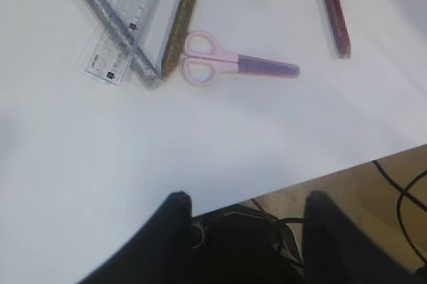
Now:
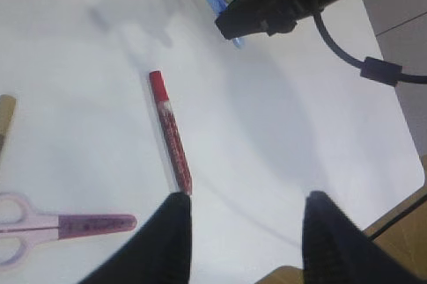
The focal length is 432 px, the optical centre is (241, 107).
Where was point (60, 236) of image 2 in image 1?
[239, 70]
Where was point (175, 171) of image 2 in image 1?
[335, 34]
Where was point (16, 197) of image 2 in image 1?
[207, 35]
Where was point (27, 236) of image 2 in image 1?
[216, 65]
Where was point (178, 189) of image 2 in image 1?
[337, 52]
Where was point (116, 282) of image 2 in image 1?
on the gripper
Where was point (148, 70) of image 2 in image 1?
out of view
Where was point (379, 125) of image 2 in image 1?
out of view
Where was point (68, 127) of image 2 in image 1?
out of view
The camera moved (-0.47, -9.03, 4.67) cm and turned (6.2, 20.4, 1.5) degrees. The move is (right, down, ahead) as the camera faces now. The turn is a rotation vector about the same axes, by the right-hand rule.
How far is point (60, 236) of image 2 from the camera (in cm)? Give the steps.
In image 1: (239, 70)
Lens distortion: small
With the camera's turn undone = (239, 70) rotated by (-6.2, -20.4, -1.5) degrees = (78, 119)
Disparity in y = 119 - 236 = -117 px
Pixels from centre = 119 - 107 = 12 px
Depth = (focal length * move down - pixels from centre * move ahead) / disparity = (432 * (-9.03) - 12 * 4.67) / (-117) = (-3900.96 - 56.04) / (-117) = -3957 / (-117) = 33.8 cm
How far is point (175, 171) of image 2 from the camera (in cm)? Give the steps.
In image 1: (335, 34)
Lens distortion: small
With the camera's turn undone = (335, 34) rotated by (-6.2, -20.4, -1.5) degrees = (178, 82)
Disparity in y = 82 - 171 = -89 px
Pixels from centre = 82 - 107 = -25 px
Depth = (focal length * move down - pixels from centre * move ahead) / disparity = (432 * (-9.03) - (-25) * 4.67) / (-89) = (-3900.96 - (-116.75)) / (-89) = -3784.21 / (-89) = 42.5 cm
